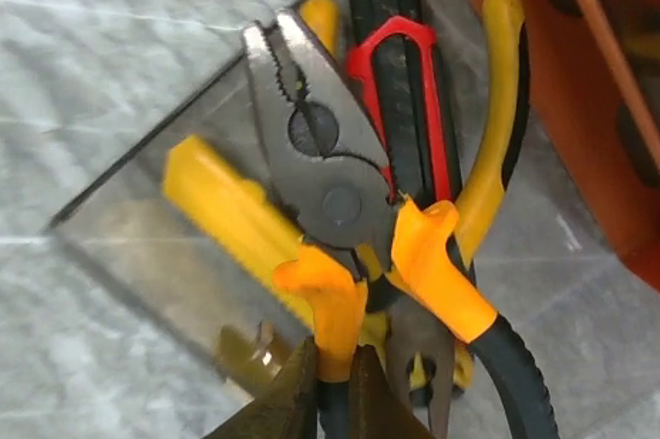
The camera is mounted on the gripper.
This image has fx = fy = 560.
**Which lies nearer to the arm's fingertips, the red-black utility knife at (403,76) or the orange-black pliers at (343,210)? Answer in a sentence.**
Looking at the red-black utility knife at (403,76) and the orange-black pliers at (343,210), the one closer to the robot's fingers is the orange-black pliers.

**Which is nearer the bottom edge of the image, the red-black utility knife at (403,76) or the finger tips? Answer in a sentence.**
The finger tips are nearer the bottom of the image than the red-black utility knife at (403,76).

